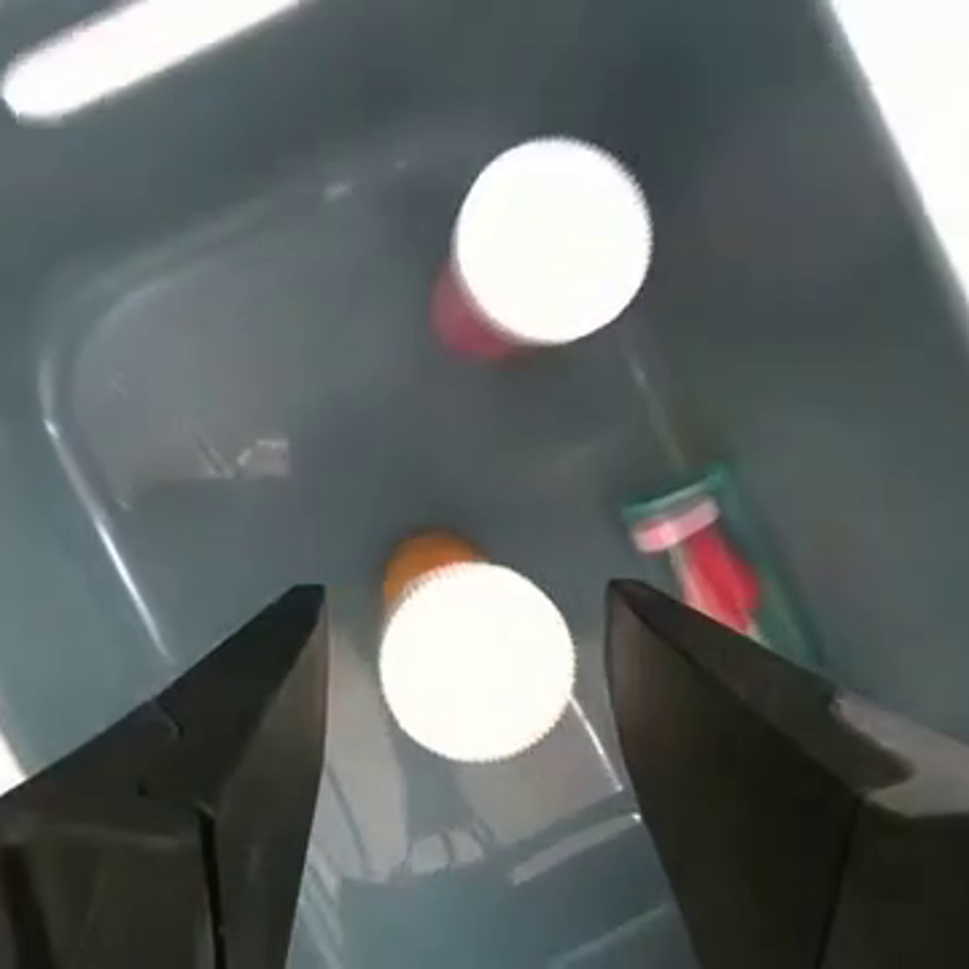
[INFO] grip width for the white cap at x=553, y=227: 1.1 inches
